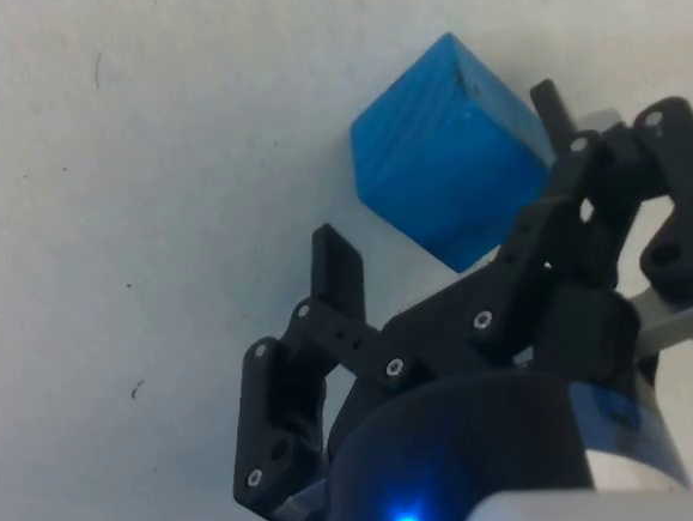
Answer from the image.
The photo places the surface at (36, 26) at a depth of 24.4 cm.
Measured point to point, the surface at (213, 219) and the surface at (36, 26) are 9.4 cm apart.
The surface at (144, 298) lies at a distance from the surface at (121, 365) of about 4.8 cm.
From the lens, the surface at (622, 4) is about 24.5 cm away.
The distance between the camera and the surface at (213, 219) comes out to 29.8 cm.
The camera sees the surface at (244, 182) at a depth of 28.6 cm.
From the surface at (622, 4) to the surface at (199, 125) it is 15.2 cm.
